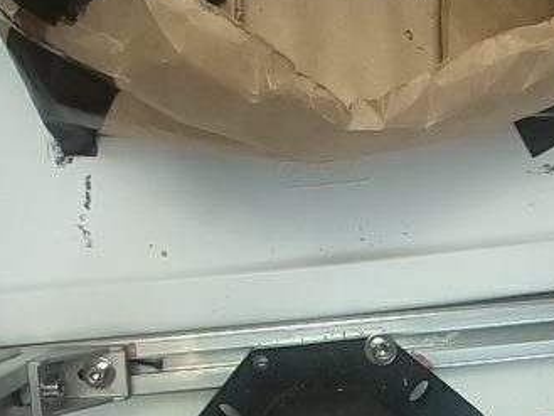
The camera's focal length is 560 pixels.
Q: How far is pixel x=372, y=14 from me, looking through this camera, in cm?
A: 27.3 centimeters
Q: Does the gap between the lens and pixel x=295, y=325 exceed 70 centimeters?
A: nope
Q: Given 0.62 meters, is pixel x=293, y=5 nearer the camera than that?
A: yep
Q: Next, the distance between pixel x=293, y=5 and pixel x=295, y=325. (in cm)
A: 15.7 centimeters
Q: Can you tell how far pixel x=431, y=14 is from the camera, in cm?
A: 27.3 centimeters
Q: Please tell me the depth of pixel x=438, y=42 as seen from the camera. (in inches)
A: 10.6 inches
